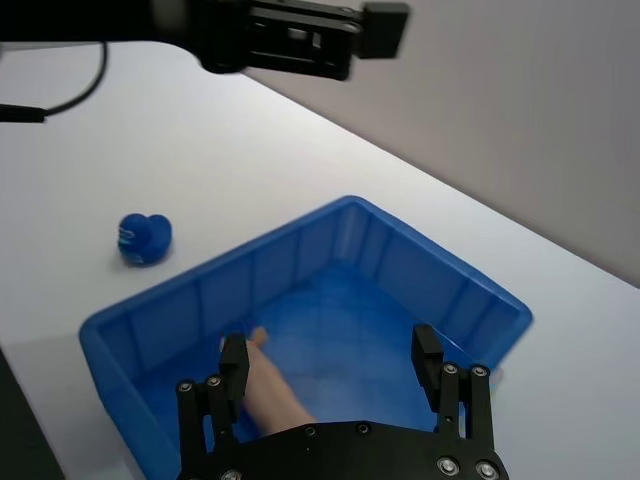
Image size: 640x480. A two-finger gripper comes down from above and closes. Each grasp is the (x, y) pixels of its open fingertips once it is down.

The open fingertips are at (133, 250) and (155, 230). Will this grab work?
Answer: No

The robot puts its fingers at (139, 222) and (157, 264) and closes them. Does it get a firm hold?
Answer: Yes

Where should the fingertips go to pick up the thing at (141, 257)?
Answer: [[115, 268], [169, 216]]

